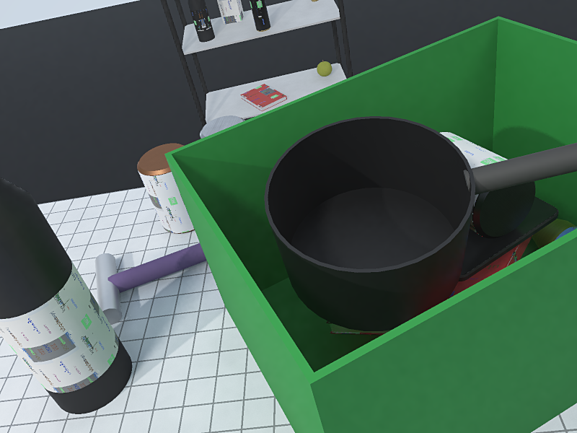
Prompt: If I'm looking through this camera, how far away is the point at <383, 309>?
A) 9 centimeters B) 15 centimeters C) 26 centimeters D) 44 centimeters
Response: D)

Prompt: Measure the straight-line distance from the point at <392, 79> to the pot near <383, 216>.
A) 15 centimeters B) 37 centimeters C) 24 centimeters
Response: A)

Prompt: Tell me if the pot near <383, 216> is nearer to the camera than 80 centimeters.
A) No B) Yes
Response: B)

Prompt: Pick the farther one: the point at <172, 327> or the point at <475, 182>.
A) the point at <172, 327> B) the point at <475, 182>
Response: A)

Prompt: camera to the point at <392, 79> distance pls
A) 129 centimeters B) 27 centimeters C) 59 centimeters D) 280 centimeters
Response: C)

